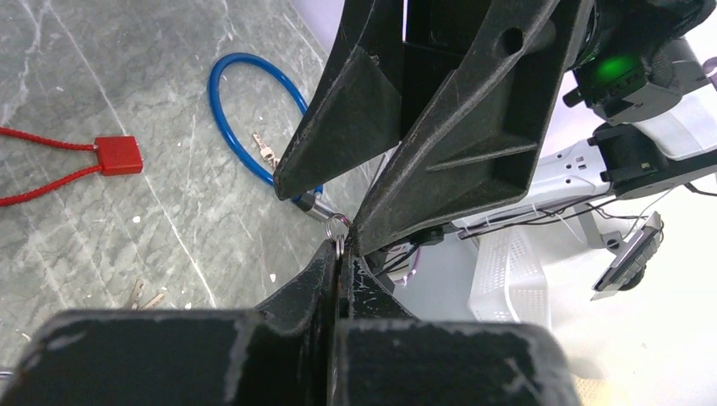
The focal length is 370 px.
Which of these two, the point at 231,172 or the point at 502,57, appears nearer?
the point at 502,57

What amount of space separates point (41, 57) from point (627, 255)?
859 mm

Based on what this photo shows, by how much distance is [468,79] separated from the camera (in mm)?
115

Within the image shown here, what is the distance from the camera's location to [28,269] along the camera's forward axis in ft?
0.878

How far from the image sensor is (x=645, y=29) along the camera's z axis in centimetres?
19.7

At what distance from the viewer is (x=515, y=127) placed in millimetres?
141

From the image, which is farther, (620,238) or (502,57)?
(620,238)

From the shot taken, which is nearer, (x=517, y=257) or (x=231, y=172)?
(x=231, y=172)

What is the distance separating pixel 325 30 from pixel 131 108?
17.81 inches

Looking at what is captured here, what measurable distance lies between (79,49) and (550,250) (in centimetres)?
119.5

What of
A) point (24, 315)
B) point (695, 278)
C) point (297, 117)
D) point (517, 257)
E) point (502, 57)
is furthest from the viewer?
point (695, 278)

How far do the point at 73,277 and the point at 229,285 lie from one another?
13.8cm

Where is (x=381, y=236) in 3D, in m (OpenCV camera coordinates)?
(0.008, 0.010, 0.123)

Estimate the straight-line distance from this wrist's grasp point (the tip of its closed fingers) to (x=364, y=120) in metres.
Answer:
0.058

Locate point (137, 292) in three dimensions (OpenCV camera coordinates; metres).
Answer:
(-0.193, 0.076, 0.318)

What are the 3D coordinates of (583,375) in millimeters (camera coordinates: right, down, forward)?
(998, 752, 1592)

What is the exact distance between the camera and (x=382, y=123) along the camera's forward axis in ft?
0.574

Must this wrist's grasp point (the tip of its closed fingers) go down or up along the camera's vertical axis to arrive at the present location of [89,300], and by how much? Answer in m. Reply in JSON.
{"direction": "down", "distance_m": 0.059}

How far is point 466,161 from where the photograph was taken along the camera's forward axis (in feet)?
0.425

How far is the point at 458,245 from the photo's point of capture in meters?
0.876

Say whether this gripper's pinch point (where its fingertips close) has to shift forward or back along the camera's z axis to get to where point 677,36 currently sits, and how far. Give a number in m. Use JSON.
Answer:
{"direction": "forward", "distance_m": 0.048}

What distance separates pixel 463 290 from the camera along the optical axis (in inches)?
32.42

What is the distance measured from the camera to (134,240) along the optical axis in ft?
1.080

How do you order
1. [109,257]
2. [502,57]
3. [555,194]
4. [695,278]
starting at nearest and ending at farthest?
[502,57] < [109,257] < [555,194] < [695,278]

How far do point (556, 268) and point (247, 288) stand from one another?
1116 millimetres

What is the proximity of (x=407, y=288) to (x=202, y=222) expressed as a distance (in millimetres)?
389

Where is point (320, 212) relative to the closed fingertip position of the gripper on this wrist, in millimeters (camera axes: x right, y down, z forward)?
(-46, -7, 358)
